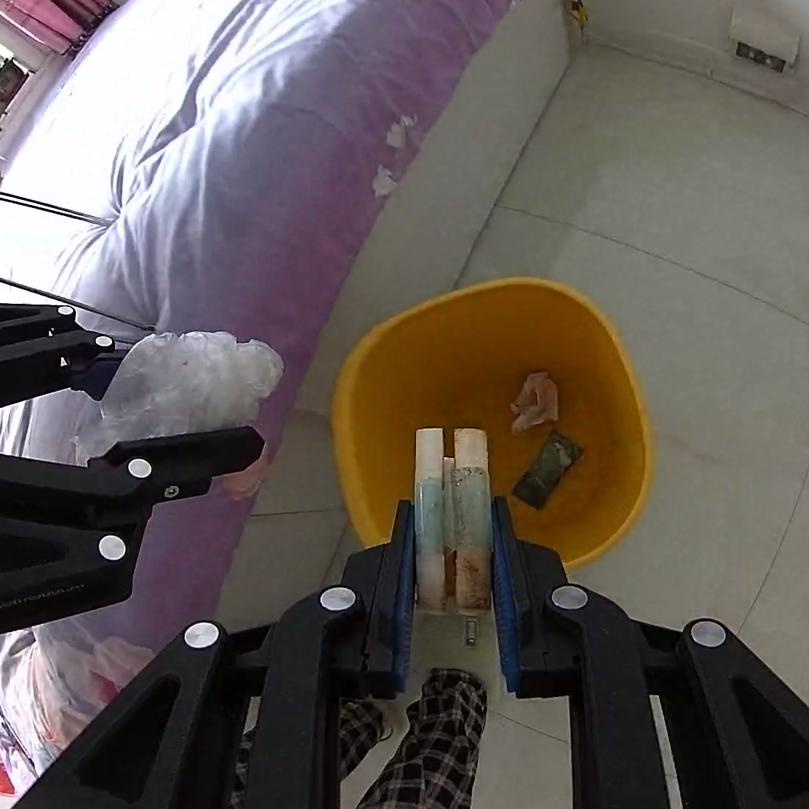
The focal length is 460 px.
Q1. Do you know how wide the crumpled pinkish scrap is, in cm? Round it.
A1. Approximately 5 centimeters.

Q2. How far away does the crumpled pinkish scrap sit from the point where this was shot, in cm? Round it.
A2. Close to 49 centimeters.

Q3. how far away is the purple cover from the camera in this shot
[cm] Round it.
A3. That's 28 centimeters.

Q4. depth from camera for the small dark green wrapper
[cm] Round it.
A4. That's 50 centimeters.

